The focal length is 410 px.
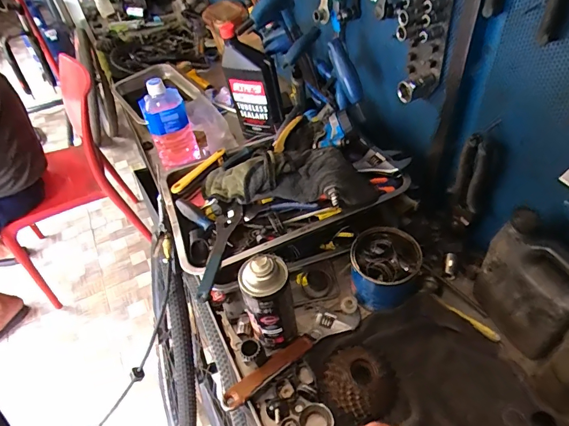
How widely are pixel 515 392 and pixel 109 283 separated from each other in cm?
163.0

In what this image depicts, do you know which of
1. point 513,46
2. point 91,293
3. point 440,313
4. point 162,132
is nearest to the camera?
point 513,46

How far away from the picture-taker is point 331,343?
61.4cm

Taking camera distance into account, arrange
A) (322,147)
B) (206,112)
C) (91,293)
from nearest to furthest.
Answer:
(322,147)
(206,112)
(91,293)

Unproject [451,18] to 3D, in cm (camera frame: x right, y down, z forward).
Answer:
(21.5, -25.1, 53.4)

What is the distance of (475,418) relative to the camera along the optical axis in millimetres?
533

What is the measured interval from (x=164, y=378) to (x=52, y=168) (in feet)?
3.135

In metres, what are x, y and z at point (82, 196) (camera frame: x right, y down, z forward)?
(-0.746, -0.062, 1.528)

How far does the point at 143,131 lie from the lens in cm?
103.7

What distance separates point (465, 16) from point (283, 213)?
0.376 metres

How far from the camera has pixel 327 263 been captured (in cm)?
68.5

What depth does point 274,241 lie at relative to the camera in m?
0.623

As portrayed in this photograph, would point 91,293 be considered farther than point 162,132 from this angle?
Yes

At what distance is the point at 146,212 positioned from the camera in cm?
209.7

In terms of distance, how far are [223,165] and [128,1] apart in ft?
3.571

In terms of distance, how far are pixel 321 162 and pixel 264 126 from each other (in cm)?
31.6

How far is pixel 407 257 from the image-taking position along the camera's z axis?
2.002ft

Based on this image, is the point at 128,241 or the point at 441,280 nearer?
the point at 441,280

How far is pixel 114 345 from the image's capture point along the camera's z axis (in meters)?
1.609

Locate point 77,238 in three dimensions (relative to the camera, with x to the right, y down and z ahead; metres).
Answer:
(-0.982, 0.121, 1.965)

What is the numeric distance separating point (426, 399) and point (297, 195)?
345 mm

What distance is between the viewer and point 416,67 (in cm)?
62.1

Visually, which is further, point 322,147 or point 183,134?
point 183,134
